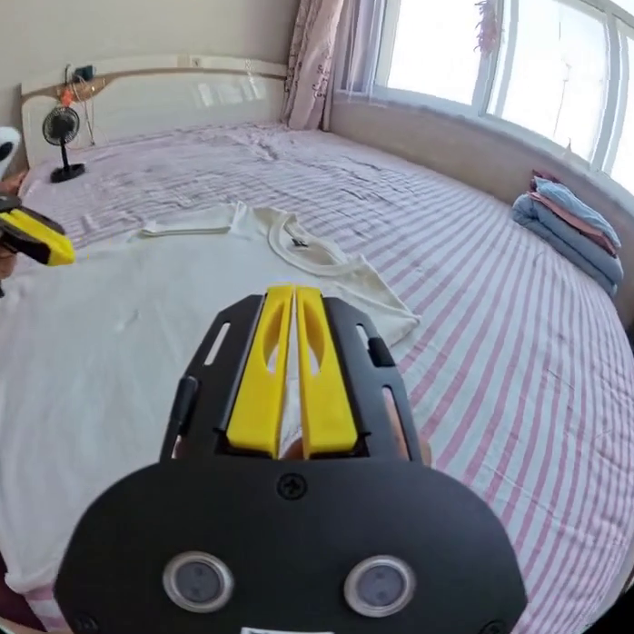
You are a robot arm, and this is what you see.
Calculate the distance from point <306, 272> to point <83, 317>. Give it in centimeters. 41.9 centimetres.
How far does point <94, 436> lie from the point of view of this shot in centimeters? 21.3 centimetres.
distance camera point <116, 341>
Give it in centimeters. 30.6 centimetres.
